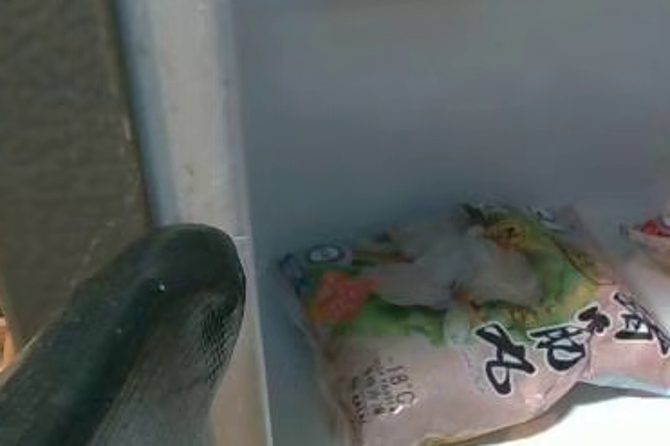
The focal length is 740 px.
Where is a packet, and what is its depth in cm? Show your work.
Location: (452, 325)
Edge pixels: (317, 352), (629, 294)
Span in the image = sqrt((629 - 317)^2 + (352 - 294)^2) = 317 px
Real span ≈ 13.4 cm
Depth = focal length * real span / span in the image = 740 * 13.4 / 317 = 31.3 cm
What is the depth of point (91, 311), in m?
0.08
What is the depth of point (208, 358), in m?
0.09
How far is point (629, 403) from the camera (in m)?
0.28
